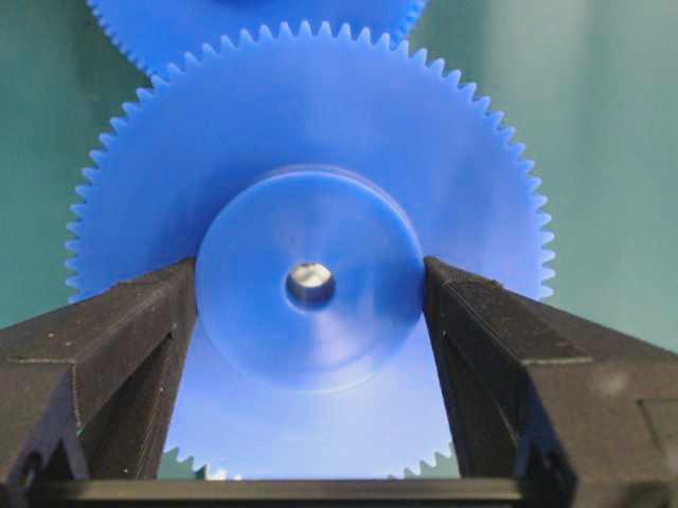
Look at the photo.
Operator: Estimate, in the real 3D scene, the distance from the spot at pixel x=590, y=338 to the spot at pixel x=23, y=287. Answer in centimetres.
Robot: 29.3 cm.
Operator: How long would a straight line from the spot at pixel x=510, y=235 to the spot at pixel x=179, y=30 be, in centimetres?
Robot: 16.8 cm.
Operator: Is the spot at pixel x=23, y=287 more in the foreground than the spot at pixel x=510, y=235?
Robot: No.
Operator: Check if the spot at pixel x=672, y=127 is closer to camera than the spot at pixel x=179, y=30.
Robot: No.
Operator: Which is closer: the spot at pixel x=412, y=369, the spot at pixel x=590, y=338?
Robot: The spot at pixel x=590, y=338.
Operator: Report the depth value at the spot at pixel x=648, y=375. Answer in centimetres.
Robot: 8.8 cm.
